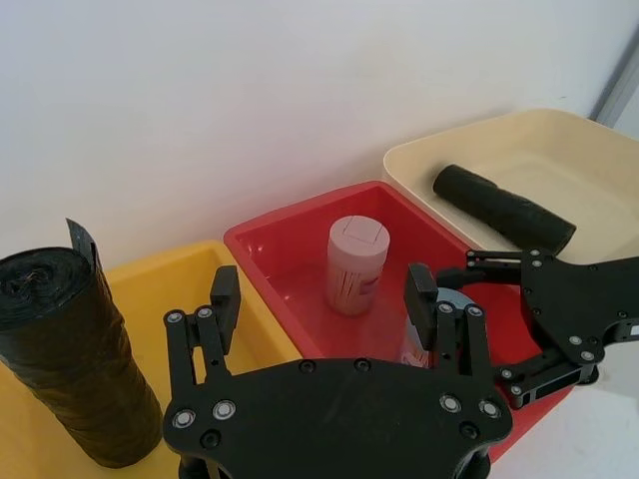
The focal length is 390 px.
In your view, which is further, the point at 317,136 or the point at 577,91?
the point at 577,91

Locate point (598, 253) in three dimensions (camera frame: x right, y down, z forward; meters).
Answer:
(0.343, 0.016, 0.476)

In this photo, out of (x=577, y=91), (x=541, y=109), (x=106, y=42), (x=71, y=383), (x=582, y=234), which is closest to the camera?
(x=71, y=383)

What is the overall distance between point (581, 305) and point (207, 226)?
31.6cm

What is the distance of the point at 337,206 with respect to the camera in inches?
15.93

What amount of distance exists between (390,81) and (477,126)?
0.182 metres

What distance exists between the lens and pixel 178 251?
1.075ft

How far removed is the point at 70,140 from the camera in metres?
0.277

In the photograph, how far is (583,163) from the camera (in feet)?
1.933

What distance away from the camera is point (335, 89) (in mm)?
397

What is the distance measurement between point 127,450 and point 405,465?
22.8 centimetres

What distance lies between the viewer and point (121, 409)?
220mm

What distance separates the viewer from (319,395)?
109 millimetres

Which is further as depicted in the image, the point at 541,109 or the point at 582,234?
the point at 541,109

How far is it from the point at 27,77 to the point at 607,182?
26.92 inches

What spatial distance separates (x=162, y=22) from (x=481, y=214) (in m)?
0.400

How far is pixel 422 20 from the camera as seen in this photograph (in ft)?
1.351

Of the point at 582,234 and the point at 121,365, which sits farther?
the point at 582,234

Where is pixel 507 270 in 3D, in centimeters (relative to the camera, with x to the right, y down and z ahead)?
(13.2, 2.1, 27.3)

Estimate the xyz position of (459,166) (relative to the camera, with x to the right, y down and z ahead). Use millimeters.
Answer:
(202, -107, 561)

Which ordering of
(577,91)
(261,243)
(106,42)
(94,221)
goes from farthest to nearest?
(577,91) > (261,243) > (94,221) > (106,42)

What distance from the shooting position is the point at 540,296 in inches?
9.06

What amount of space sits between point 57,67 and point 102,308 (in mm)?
173
